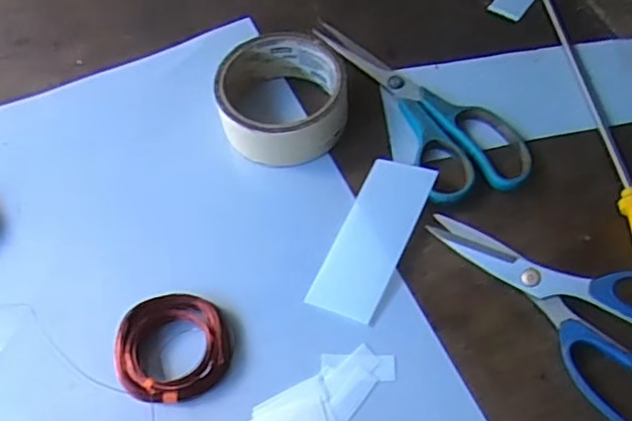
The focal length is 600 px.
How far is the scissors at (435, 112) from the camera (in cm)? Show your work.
Edges: (320, 21), (447, 203)
Physical size parallel to the image plane ≈ 16.0 cm
Size in pixels = √((447 - 320)² + (203 - 21)²) = 222 px
Distance from the camera = focal length · physical size / size in pixels = 600 · 16.0 / 222 = 43.2 cm
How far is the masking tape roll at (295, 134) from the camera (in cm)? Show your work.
Edges: (215, 99), (348, 99)
Physical size parallel to the image plane ≈ 9.3 cm
Size in pixels = 348 - 215 = 133 px
Distance from the camera = focal length · physical size / size in pixels = 600 · 9.3 / 133 = 42.0 cm
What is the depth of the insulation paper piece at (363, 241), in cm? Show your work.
Edges: (406, 165), (335, 314)
Physical size parallel to the image plane ≈ 10.6 cm
Size in pixels = √((406 - 335)² + (314 - 165)²) = 165 px
Distance from the camera = focal length · physical size / size in pixels = 600 · 10.6 / 165 = 38.5 cm
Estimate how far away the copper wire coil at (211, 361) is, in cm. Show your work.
Edges: (114, 348), (232, 348)
Physical size parallel to the image plane ≈ 7.0 cm
Size in pixels = 232 - 114 = 118 px
Distance from the camera = focal length · physical size / size in pixels = 600 · 7.0 / 118 = 35.6 cm
